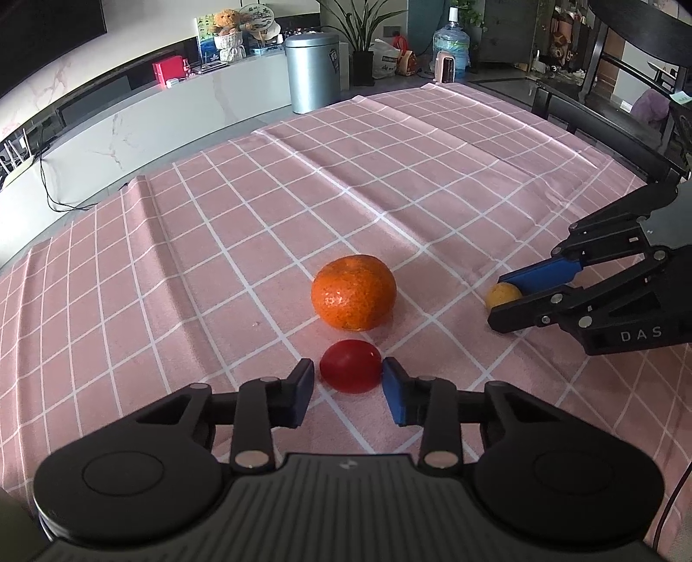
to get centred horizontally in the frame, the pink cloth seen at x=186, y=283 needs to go right.
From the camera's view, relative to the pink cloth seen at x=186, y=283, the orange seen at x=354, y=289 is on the right.
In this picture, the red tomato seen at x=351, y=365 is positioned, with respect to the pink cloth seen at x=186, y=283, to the right.
